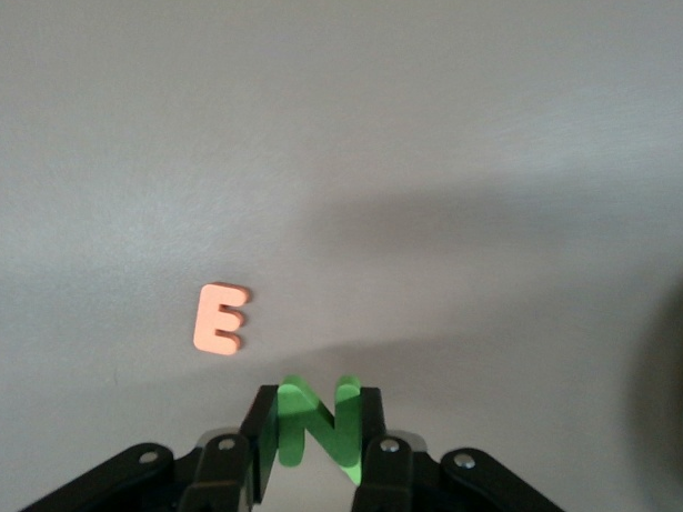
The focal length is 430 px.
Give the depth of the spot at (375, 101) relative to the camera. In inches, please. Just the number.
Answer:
7.8
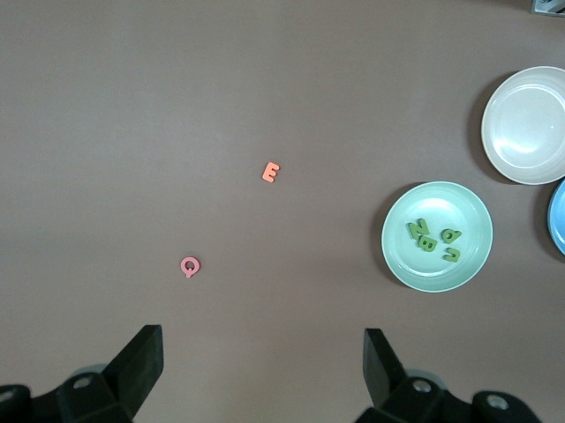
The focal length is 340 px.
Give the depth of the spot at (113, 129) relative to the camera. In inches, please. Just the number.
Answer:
23.3
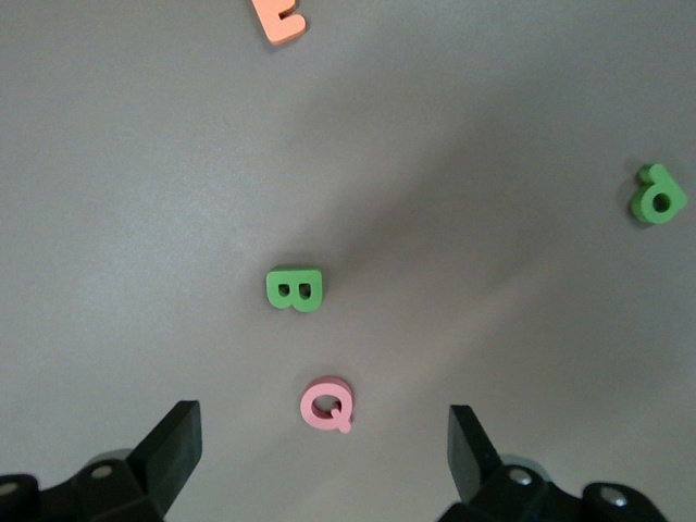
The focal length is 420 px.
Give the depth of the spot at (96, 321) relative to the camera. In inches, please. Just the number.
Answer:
9.6
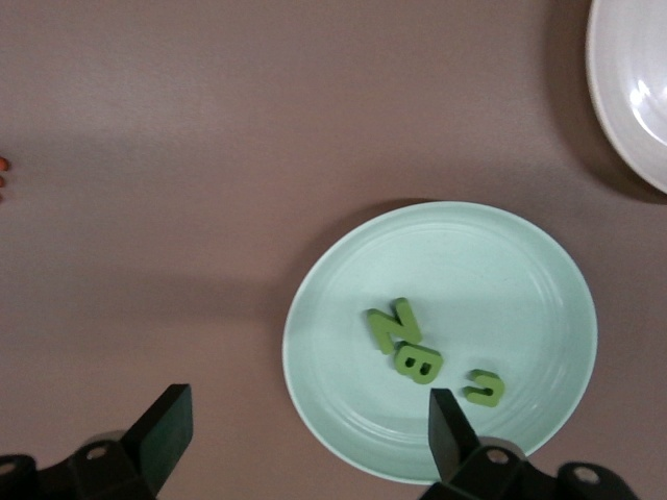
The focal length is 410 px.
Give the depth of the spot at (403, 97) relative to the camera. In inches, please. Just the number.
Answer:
9.6
